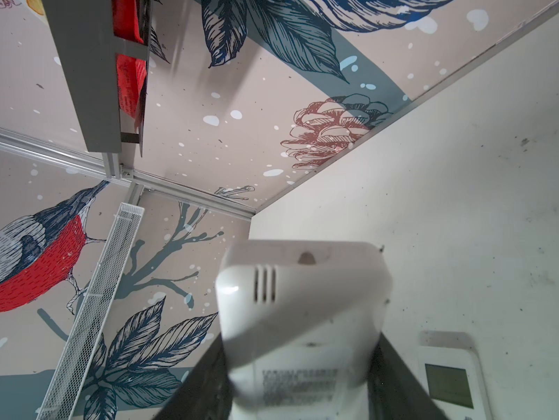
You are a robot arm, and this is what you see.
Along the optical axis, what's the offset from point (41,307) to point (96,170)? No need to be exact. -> 4 inches
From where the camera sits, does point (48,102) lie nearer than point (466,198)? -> no
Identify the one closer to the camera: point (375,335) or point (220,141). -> point (375,335)
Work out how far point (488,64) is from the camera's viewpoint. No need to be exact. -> 10 inches
